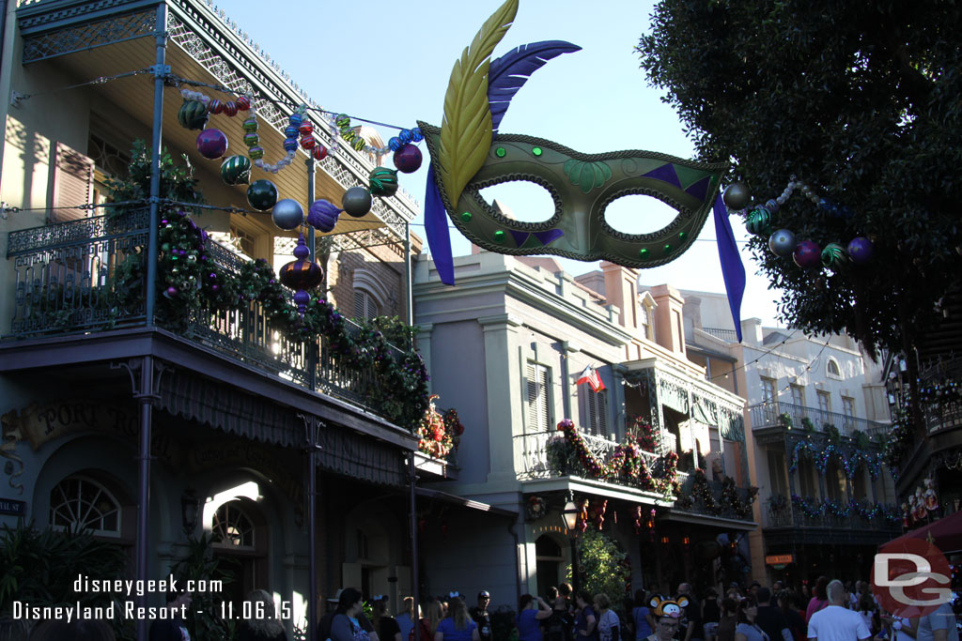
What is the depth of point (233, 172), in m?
8.85
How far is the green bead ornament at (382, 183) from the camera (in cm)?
876.6
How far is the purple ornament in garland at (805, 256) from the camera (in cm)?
956.2
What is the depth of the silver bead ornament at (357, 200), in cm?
853.1
